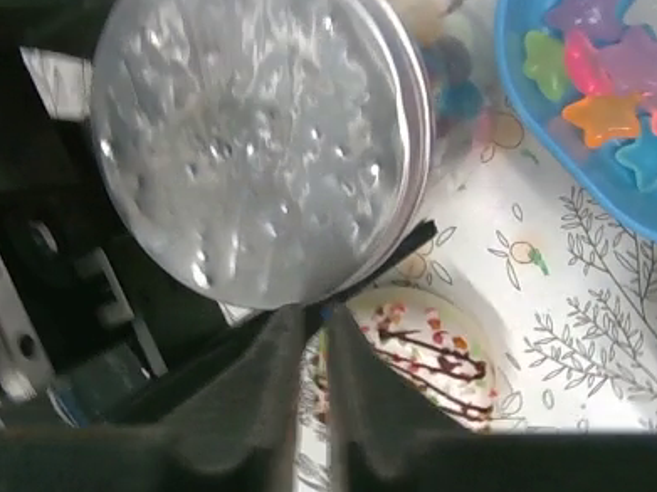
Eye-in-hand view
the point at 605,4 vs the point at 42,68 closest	point at 605,4
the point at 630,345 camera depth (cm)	22.7
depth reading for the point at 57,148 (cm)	17.5
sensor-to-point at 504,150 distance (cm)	22.4
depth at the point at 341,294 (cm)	18.1
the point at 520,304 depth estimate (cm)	23.8
